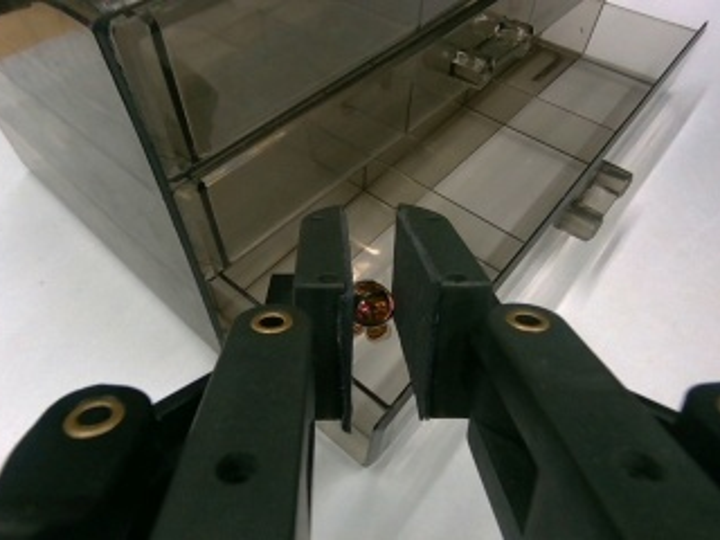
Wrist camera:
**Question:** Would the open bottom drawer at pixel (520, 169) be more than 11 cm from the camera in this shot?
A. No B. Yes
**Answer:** B

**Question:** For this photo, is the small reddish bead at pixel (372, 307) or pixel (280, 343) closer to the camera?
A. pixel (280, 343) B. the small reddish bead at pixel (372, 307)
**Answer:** A

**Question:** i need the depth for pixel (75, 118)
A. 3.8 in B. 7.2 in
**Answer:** A

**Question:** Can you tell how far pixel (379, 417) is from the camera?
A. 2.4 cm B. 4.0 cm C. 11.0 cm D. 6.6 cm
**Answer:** C

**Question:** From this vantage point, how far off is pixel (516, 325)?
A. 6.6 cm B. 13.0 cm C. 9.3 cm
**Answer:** A

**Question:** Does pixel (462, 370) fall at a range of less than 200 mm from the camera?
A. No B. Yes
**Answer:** B

